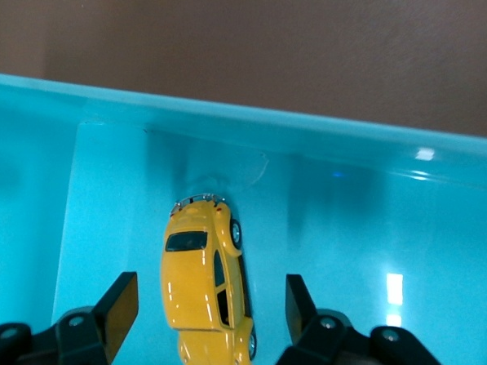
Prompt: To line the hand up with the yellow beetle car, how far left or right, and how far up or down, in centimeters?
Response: 0.7 cm to the left, 0.1 cm up

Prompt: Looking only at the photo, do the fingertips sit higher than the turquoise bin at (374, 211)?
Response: no

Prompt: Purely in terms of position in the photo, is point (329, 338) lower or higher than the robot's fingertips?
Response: lower

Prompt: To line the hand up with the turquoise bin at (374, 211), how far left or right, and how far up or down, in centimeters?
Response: 9.2 cm to the right, 3.4 cm up

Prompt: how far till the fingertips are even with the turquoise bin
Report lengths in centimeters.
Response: 2.1 cm

